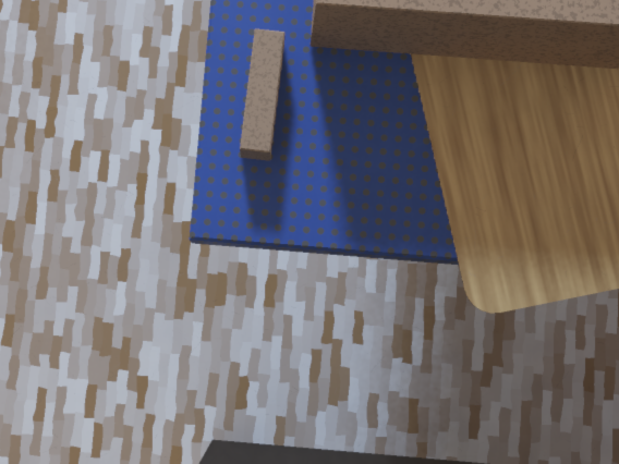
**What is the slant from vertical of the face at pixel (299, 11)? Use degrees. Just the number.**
90

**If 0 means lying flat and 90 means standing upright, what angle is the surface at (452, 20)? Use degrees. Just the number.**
90

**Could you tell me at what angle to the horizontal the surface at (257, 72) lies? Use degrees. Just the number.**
0

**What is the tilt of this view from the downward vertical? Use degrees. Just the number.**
6

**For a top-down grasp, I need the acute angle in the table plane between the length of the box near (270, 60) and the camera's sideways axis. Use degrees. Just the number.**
83

